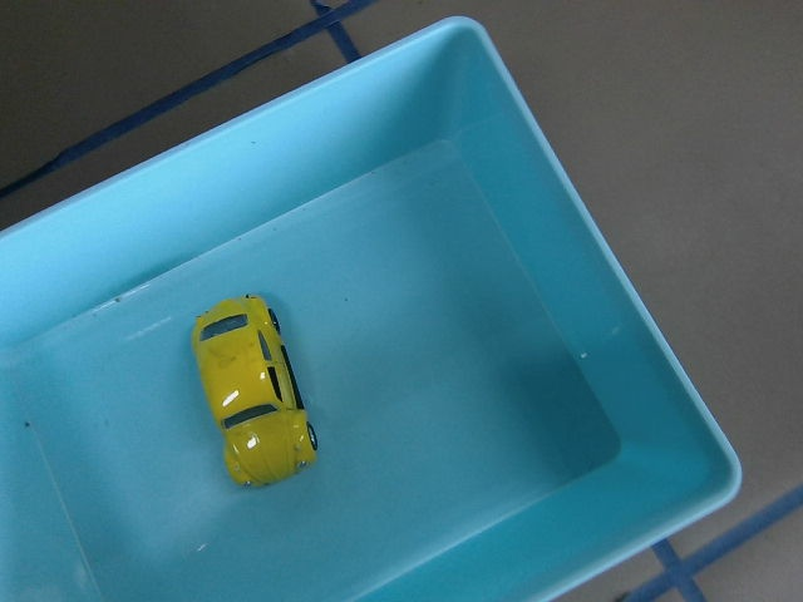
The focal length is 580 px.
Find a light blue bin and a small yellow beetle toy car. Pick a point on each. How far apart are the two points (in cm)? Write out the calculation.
Light blue bin: at (517, 433), depth ≈ 35.6 cm
Small yellow beetle toy car: at (241, 354), depth ≈ 33.0 cm
Gap across the image ≈ 17.0 cm
Depth gap = 35.6 - 33.0 = 2.6 cm
Distance = sqrt(gap across the image^2 + depth gap^2) = sqrt(17.0^2 + 2.6^2) = 17.2 cm
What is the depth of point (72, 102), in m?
0.419
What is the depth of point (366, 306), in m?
0.378
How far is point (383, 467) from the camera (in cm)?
35.8
